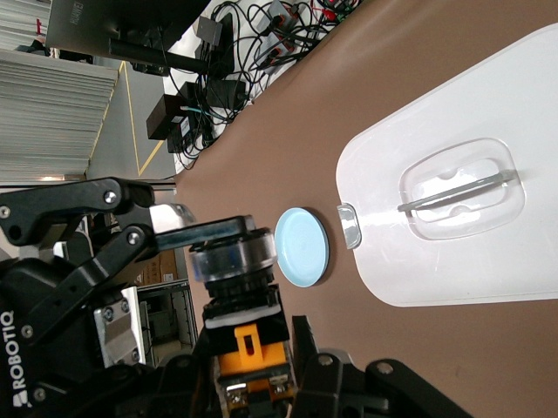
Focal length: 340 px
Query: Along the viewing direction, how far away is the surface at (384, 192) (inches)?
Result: 17.3
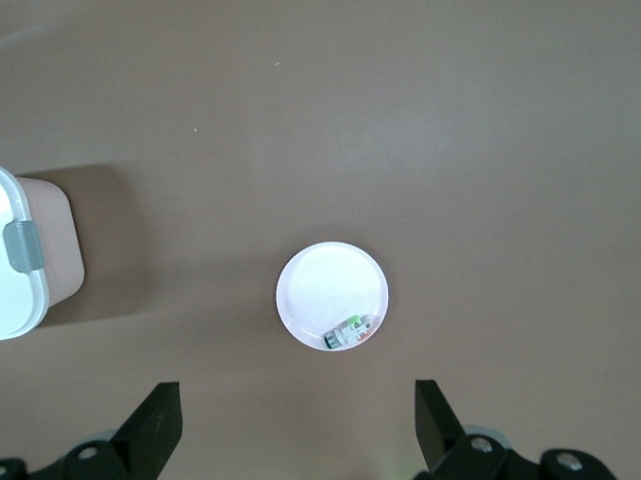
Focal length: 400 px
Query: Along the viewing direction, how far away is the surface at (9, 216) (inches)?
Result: 20.0
